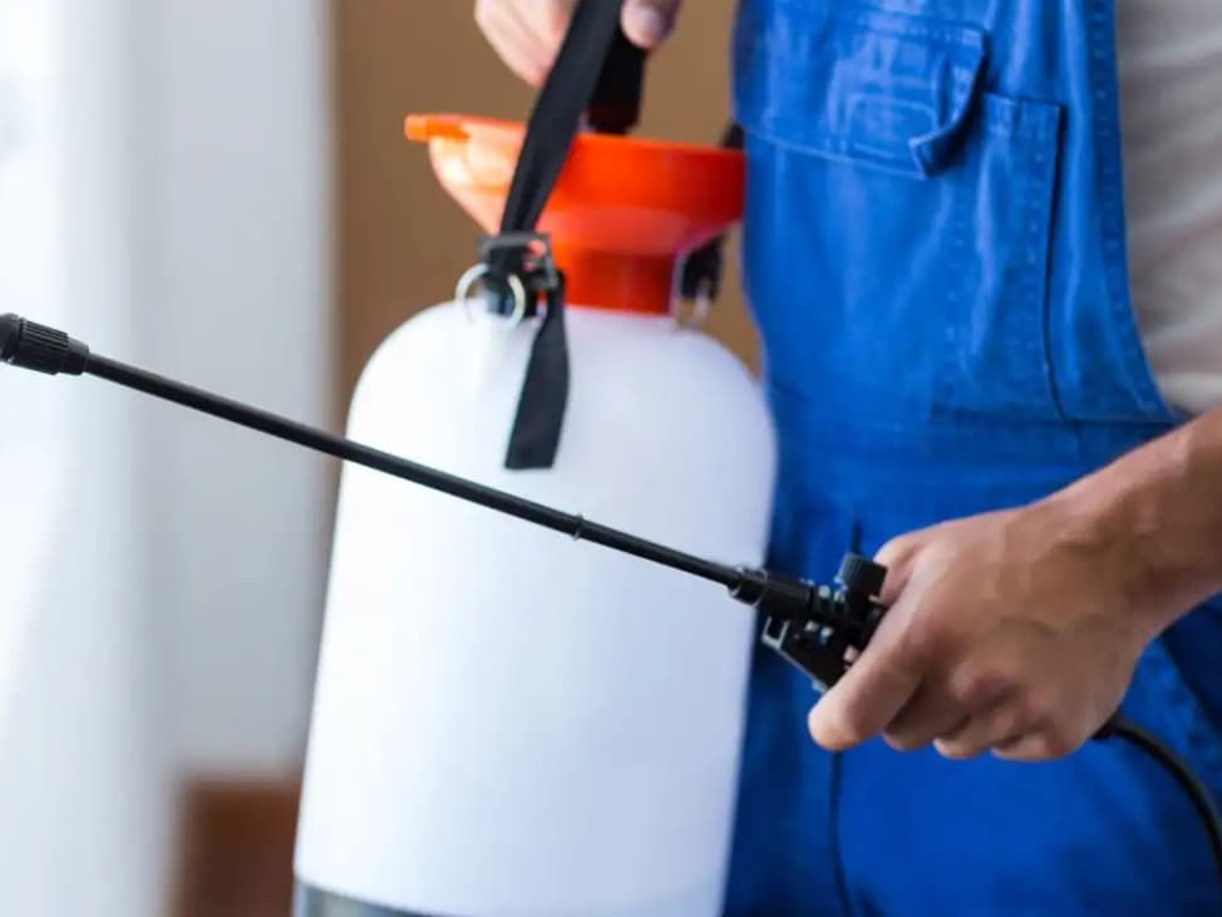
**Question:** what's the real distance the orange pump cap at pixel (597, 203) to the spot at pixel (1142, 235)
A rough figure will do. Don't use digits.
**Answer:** One foot.

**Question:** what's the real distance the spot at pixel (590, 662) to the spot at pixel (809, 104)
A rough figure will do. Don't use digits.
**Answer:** One foot.

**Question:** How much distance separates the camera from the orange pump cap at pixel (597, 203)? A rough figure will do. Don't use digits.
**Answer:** Six feet.

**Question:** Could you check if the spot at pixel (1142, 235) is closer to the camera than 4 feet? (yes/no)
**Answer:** No.

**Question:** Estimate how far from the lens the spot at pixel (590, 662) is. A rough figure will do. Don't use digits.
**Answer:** Six feet.

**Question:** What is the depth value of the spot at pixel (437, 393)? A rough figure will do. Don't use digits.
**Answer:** Six feet.

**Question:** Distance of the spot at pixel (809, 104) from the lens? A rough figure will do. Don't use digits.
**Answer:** Five feet.

